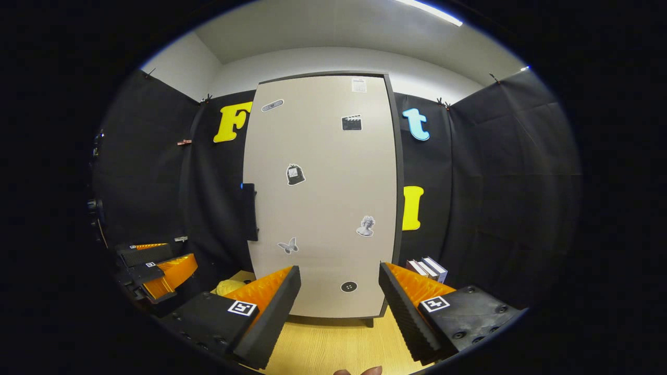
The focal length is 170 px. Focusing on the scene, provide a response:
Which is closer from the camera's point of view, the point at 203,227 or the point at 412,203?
the point at 203,227

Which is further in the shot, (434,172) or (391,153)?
(434,172)

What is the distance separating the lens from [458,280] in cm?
74.6

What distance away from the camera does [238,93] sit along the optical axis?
72.2 centimetres

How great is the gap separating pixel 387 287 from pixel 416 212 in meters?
1.02

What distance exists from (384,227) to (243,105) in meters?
0.97

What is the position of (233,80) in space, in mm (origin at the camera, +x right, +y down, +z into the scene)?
(-704, -875, 752)

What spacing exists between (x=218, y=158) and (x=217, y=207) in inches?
11.39

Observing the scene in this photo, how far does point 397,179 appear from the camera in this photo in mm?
375

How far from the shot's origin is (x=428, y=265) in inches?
21.53

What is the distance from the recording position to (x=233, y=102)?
0.72 metres

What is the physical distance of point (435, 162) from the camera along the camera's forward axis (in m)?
1.04

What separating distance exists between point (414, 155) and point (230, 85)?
139.3cm

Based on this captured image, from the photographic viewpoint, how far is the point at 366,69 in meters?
0.98

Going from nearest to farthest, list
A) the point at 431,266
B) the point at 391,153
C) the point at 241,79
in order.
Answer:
1. the point at 391,153
2. the point at 431,266
3. the point at 241,79

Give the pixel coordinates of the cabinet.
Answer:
[323, 198]

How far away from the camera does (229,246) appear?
0.71m

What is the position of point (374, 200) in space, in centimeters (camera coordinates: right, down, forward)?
(9.2, 2.4, 37.2)
